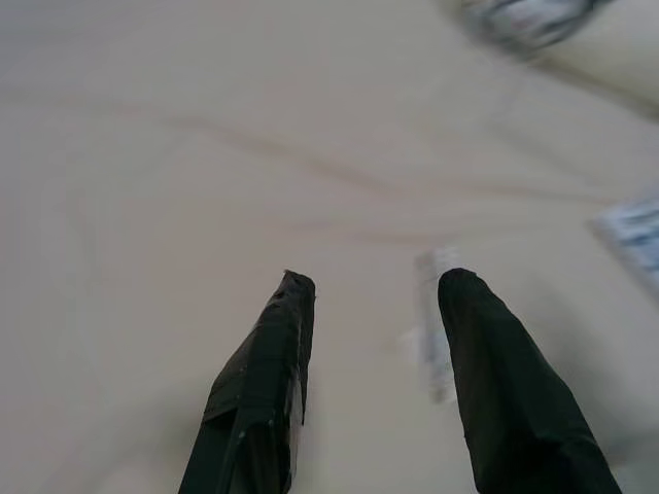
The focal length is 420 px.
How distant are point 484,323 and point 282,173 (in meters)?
0.41

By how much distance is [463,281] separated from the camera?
97 millimetres

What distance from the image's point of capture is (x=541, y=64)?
1.862 ft

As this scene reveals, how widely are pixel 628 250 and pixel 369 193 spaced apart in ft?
0.88

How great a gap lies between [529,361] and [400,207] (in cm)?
38.2

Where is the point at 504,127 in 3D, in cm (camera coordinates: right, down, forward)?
(20.9, -14.5, 51.0)

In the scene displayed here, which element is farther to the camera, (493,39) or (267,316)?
(493,39)

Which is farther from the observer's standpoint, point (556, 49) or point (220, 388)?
point (556, 49)

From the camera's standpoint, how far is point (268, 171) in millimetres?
467

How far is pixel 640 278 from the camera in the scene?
0.41m

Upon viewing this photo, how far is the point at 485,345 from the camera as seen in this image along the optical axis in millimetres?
76

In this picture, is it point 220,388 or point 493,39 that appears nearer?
point 220,388

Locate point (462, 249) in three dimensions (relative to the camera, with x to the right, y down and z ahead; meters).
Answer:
(0.130, 0.004, 0.419)

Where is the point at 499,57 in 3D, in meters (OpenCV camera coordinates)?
(0.232, -0.263, 0.580)

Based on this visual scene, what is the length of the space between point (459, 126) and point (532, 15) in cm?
17.6

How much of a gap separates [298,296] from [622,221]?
45.7 centimetres

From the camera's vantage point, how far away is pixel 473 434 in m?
0.08

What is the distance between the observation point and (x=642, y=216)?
0.43 m

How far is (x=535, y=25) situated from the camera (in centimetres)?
52.8

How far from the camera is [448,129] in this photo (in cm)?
50.6

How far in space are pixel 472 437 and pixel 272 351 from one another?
4.2cm
